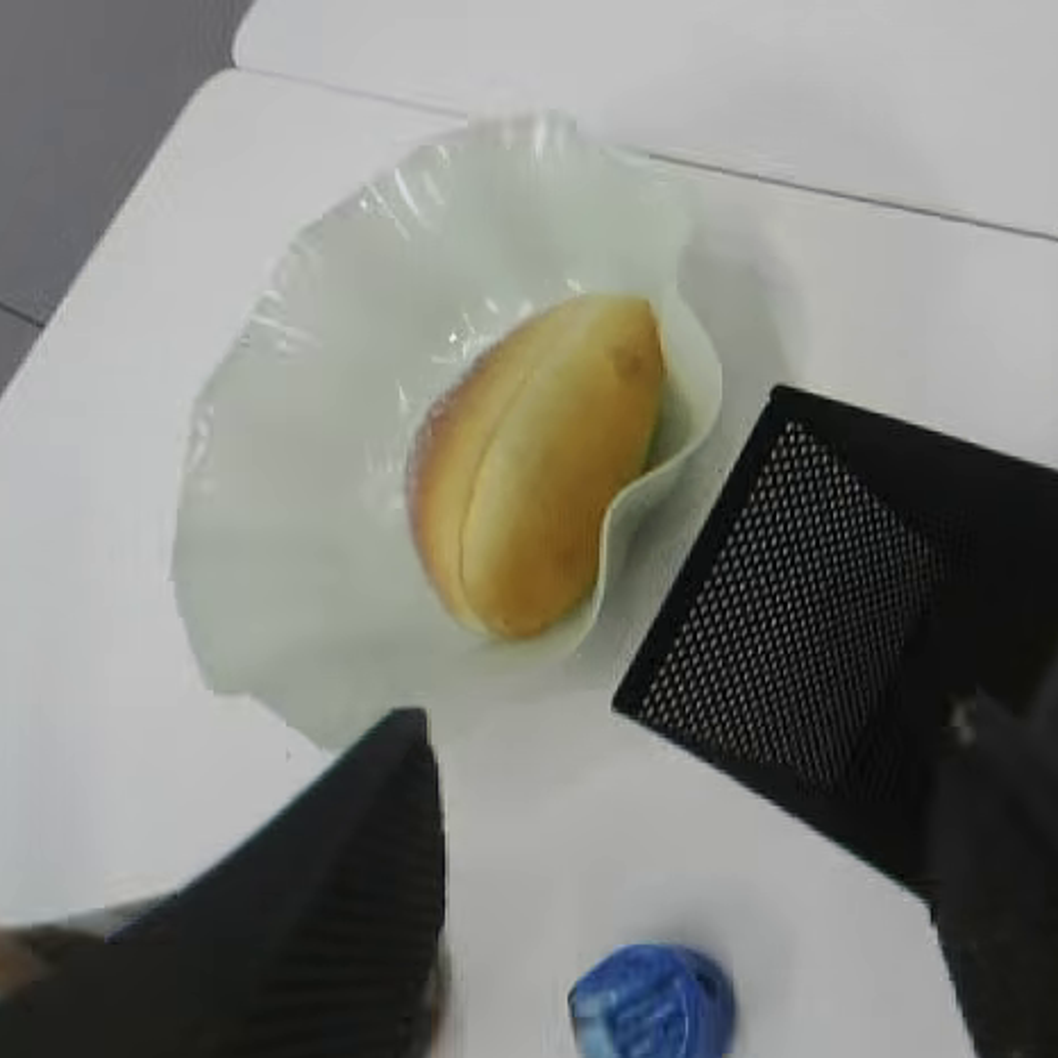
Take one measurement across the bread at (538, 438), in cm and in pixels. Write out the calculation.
Actual span ~ 10.8 cm
Edges: (459, 621), (602, 295)
Apparent span = sqrt((602 - 459)**2 + (621 - 295)**2) = 356 px
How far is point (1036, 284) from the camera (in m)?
0.314
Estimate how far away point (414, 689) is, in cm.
34.0
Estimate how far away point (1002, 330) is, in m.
0.315
